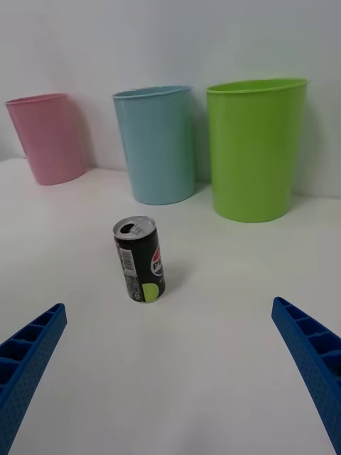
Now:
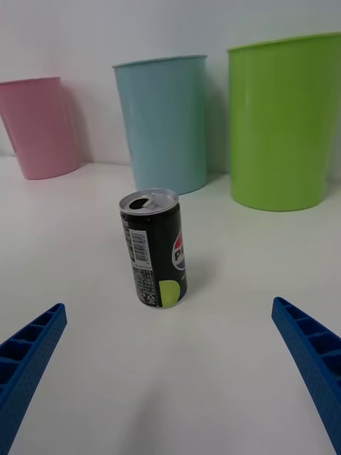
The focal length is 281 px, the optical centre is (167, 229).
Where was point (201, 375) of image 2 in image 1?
[167, 350]
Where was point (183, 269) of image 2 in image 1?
[161, 274]
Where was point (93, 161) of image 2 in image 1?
[97, 166]
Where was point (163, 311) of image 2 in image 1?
[146, 305]
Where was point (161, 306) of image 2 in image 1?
[145, 301]
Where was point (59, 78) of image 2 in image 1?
[66, 95]
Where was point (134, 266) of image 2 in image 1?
[124, 272]
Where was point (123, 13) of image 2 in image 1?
[122, 41]
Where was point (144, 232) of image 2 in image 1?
[130, 251]
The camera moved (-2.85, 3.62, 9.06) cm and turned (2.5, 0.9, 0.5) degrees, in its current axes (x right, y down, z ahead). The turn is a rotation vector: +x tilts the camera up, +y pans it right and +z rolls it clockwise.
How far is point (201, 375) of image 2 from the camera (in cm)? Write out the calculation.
Match in image 1: (167, 350)
Lens distortion: small
Without the rotation = (167, 350) rotated by (-2.5, -0.9, -0.5) degrees = (164, 365)
Shift in x = 164 − 201 = -37 px
Pixels from centre = 164 − 167 = -3 px
Depth = (focal length × move right − pixels from centre × move ahead) / shift = (281 × (-2.85) − (-3) × 9.06) / (-37) = (-800.85 − (-27.18)) / (-37) = -773.67 / (-37) = 20.9 cm
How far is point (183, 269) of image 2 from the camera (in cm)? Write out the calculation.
Match in image 1: (161, 274)
Lens distortion: small
Without the rotation = (161, 274) rotated by (-2.5, -0.9, -0.5) degrees = (157, 287)
Shift in x = 157 − 183 = -26 px
Pixels from centre = 157 − 167 = -10 px
Depth = (focal length × move right − pixels from centre × move ahead) / shift = (281 × (-2.85) − (-10) × 9.06) / (-26) = (-800.85 − (-90.6)) / (-26) = -710.25 / (-26) = 27.3 cm
